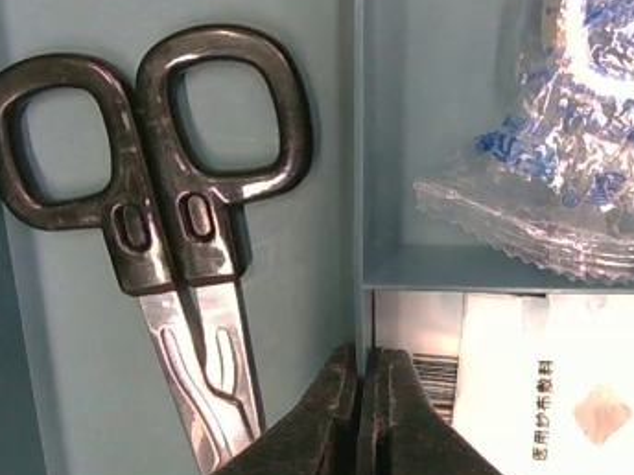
Is the bagged tape roll located at (620, 63) further away from the camera than the white packet located at (574, 393)?
Nope.
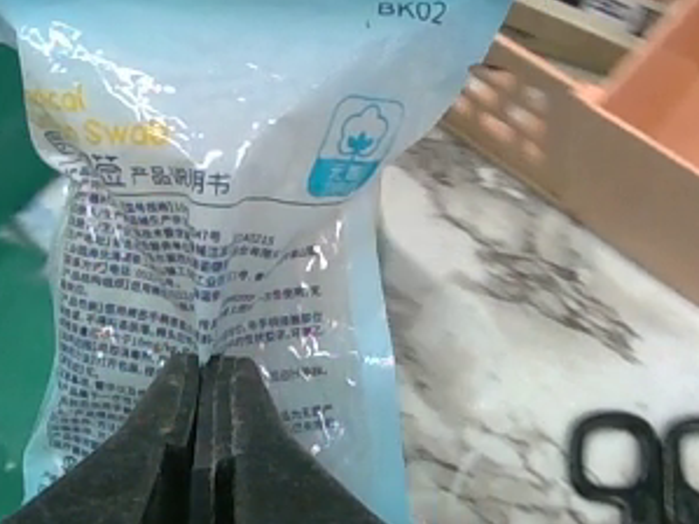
Is the blue swab packet located at (220, 157) further away from the camera than point (522, 256)?
Nope.
